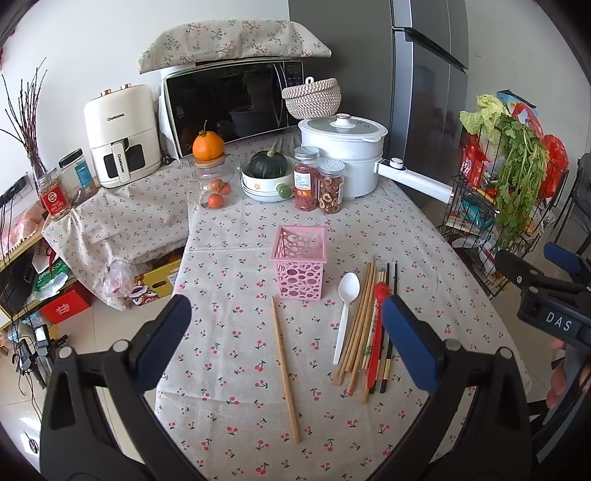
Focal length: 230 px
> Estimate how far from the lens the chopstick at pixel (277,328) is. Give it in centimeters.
32.0 centimeters
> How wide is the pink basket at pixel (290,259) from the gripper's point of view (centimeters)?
6.9 centimeters
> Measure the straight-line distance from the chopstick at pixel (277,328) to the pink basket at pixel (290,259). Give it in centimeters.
11.0 centimeters
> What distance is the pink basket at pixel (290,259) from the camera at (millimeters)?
300 millimeters
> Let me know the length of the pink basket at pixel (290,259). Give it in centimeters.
11.6 centimeters
